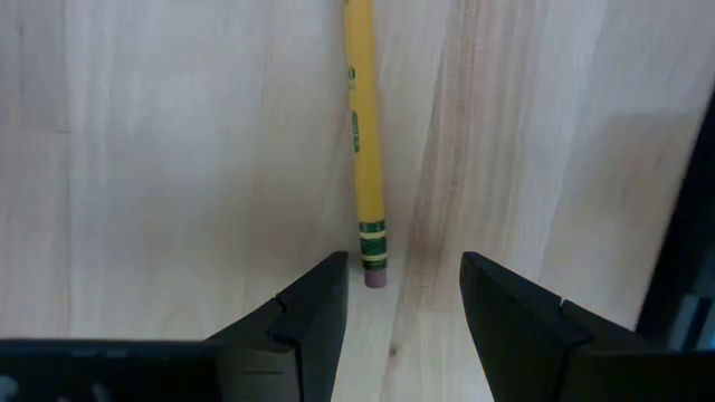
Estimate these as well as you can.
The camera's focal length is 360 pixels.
the yellow pencil lateral offset from jaws: Left: 0.9 cm
EE-frame vertical error the yellow pencil: Up: 5.7 cm
